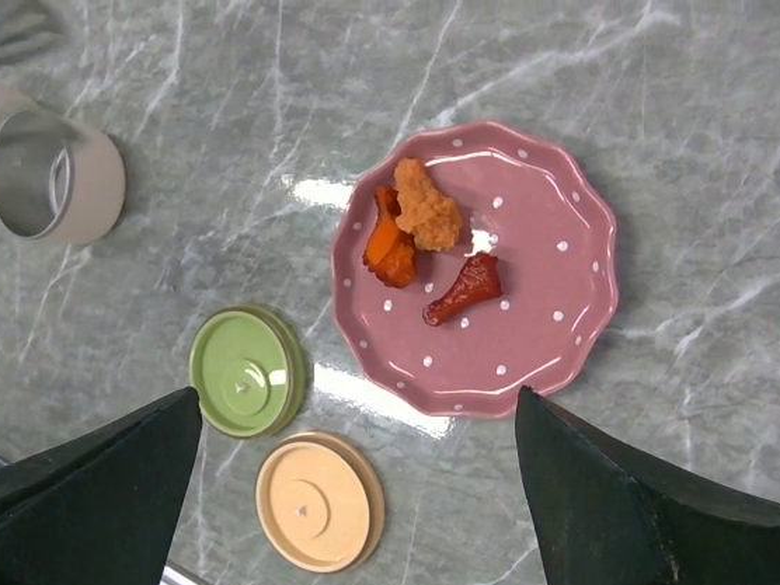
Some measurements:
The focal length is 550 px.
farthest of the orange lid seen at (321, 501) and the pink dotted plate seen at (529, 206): the orange lid
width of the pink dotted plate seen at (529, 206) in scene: 19.0 cm
